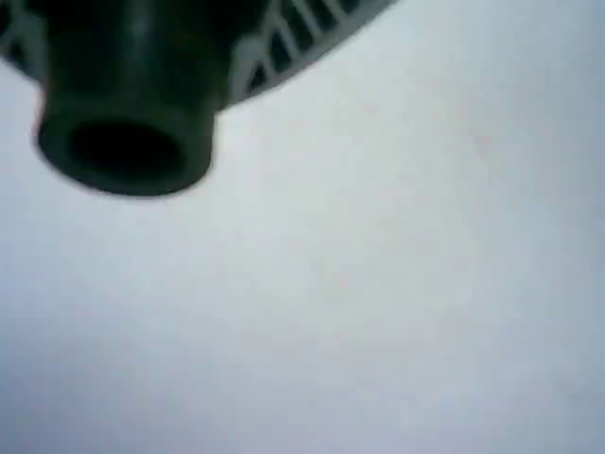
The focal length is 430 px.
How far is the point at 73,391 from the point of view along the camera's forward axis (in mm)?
211

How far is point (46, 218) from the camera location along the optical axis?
0.183 metres

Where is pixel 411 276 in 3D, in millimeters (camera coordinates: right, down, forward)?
(49, 24, 212)

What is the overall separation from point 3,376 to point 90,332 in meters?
0.050

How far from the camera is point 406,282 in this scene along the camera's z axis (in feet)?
0.697

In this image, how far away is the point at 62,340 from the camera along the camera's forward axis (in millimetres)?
202

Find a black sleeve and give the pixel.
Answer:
(124,142)

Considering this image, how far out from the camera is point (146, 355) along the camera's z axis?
0.209 metres

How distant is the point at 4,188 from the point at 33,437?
0.131 metres

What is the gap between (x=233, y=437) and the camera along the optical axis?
231mm

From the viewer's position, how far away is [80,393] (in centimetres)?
21.2

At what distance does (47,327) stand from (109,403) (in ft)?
0.163

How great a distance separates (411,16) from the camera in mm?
171

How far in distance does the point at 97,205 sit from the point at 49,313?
5.8 cm

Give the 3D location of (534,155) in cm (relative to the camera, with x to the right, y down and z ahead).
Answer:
(10.3, -3.3, 19.9)
